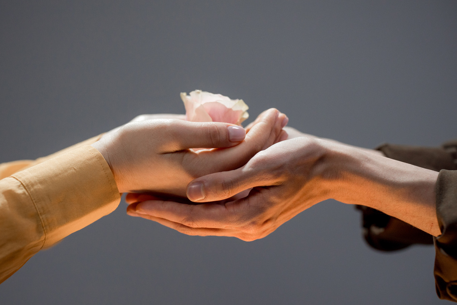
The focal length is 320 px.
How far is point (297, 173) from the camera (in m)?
0.240
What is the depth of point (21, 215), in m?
0.198
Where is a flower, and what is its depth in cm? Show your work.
Position in the image: (213, 107)
Edges: (182, 100), (248, 114)
Size in pixels = √((248 - 182)² + (114 - 100)²) = 67 px
Actual size ≈ 5.5 cm
Depth = focal length · actual size / size in pixels = 320 · 5.5 / 67 = 26.3 cm
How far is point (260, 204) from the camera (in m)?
0.240
